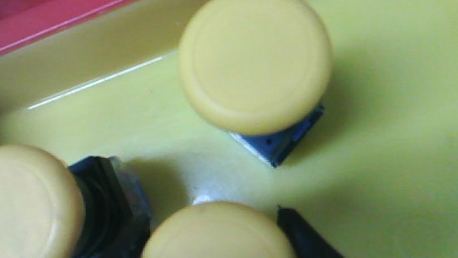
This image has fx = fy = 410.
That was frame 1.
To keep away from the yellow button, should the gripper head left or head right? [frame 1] right
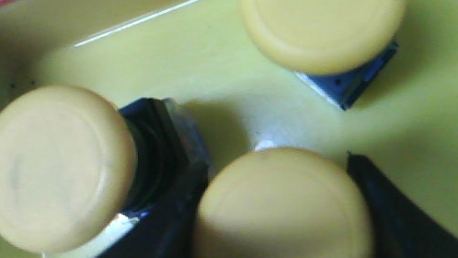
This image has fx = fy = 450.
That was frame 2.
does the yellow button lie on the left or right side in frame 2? left
